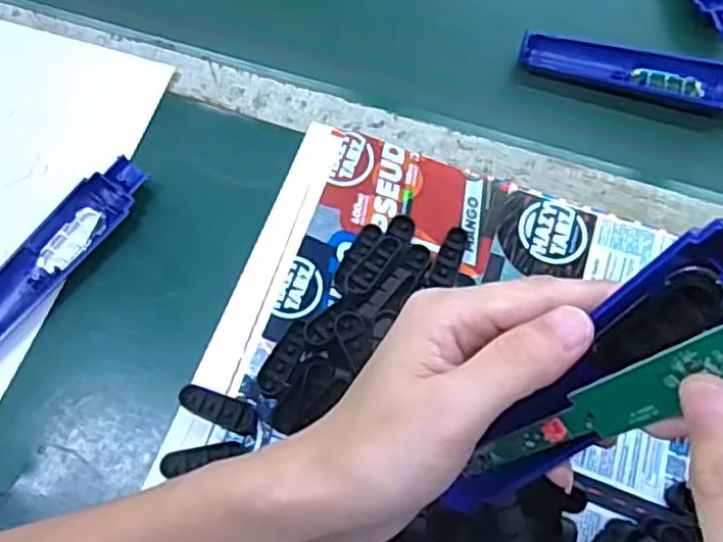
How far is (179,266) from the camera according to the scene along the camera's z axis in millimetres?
460

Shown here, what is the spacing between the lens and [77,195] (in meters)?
0.452

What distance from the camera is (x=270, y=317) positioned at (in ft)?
1.459

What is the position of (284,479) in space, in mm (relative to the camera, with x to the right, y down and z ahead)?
(-30, 75, 272)

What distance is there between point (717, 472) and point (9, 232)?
427mm

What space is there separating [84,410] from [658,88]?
457 mm

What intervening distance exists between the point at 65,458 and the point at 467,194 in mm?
296

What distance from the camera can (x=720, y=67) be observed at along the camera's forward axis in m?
0.526

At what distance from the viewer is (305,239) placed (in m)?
0.459

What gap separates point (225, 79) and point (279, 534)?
346 mm

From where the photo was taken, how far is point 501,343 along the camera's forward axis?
25.5 cm

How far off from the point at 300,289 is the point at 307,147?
0.105 m

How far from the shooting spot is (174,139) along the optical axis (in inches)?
19.43

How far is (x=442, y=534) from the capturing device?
14.51 inches

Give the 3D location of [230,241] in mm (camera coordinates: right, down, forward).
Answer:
(-90, -22, 467)

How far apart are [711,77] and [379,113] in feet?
0.811

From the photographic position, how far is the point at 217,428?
1.372 feet

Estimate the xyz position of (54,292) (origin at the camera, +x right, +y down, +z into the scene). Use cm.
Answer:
(-20.0, 1.2, 44.7)
